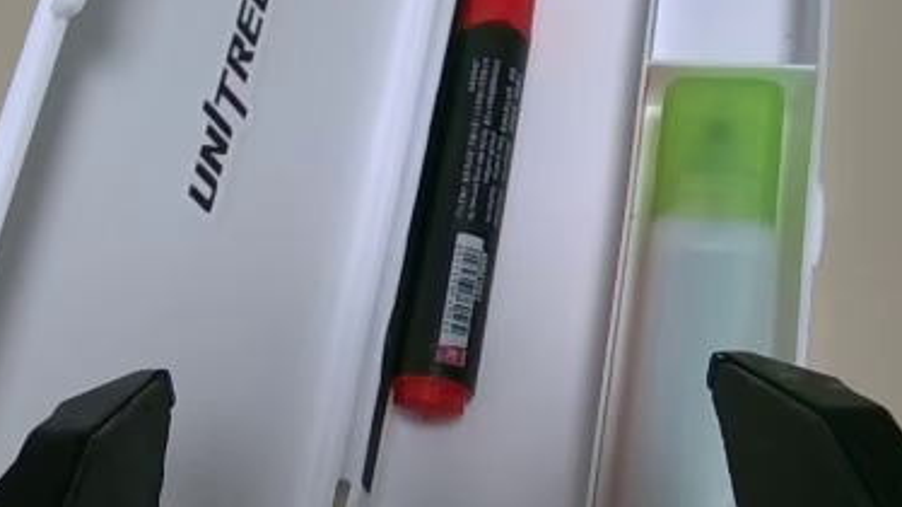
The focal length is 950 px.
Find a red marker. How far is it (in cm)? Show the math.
Position in the image: (466, 177)
Endpoints: (427, 166), (508, 179)
Span in pixels = sqrt((508 - 427)^2 + (179 - 166)^2) = 82 px
Actual span ≈ 1.8 cm
Depth = focal length * actual span / span in pixels = 950 * 1.8 / 82 = 20.9 cm
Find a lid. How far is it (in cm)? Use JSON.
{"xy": [167, 322], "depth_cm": 17.4}
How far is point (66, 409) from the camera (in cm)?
10.5
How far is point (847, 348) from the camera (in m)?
0.197
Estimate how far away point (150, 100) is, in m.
0.172
